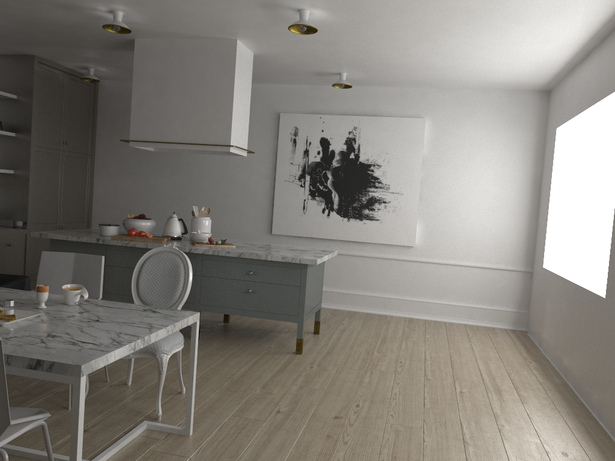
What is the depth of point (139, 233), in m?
4.220
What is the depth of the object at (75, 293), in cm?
245.0
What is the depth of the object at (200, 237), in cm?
446.7
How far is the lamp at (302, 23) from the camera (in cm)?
349.9
